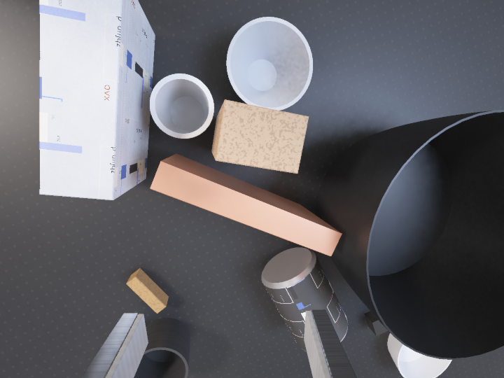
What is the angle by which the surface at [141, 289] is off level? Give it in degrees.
1
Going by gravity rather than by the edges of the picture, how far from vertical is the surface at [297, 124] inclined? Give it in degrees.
90
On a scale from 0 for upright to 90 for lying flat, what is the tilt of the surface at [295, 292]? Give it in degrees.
78
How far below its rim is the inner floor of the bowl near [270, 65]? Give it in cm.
4.4
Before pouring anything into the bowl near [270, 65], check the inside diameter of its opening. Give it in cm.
8.4
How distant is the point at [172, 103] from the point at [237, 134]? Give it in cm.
15.9
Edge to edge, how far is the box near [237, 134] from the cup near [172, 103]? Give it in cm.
0.5
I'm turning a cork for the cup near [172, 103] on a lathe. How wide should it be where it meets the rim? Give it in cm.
4.8
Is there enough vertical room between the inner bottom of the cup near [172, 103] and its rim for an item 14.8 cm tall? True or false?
False
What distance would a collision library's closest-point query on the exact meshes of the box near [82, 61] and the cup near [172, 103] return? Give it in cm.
1.3
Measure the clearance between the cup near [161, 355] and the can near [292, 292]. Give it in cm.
12.1
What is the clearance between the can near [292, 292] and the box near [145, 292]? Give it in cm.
12.2
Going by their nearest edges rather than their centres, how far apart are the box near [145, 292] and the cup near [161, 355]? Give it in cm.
2.2
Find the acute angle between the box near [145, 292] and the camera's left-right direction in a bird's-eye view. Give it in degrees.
53
